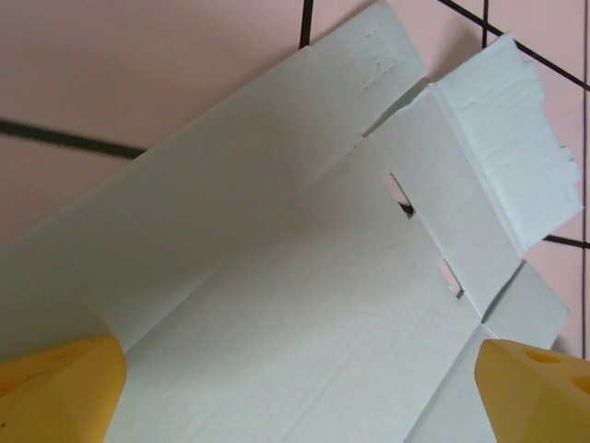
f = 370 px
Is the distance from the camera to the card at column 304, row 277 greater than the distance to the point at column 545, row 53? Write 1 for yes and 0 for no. 0
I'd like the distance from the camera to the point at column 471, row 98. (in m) 0.173 m from the camera.
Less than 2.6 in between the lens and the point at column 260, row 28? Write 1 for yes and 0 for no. 0
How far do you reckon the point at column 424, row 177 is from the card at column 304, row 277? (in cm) approx 7.1 cm
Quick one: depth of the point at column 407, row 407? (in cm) I'd estimate 14.4 cm.
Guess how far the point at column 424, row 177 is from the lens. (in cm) The point at column 424, row 177 sits about 15.5 cm away.
